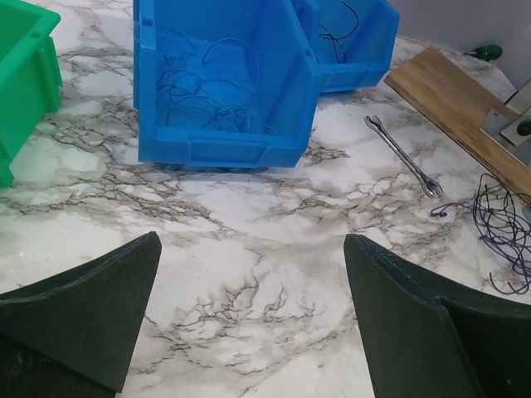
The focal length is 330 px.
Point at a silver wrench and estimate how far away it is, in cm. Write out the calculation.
Location: (430, 186)
Edges: (366, 116), (440, 197)
Apparent size = √((440 - 366)² + (197 - 116)²) = 110 px
Physical size ≈ 15.1 cm
Depth = focal length × physical size / apparent size = 330 × 15.1 / 110 = 45.3 cm
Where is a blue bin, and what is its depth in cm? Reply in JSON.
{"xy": [229, 82], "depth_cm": 40.4}
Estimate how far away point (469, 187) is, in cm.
47.0
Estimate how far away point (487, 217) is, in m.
0.45
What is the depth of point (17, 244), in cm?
23.7
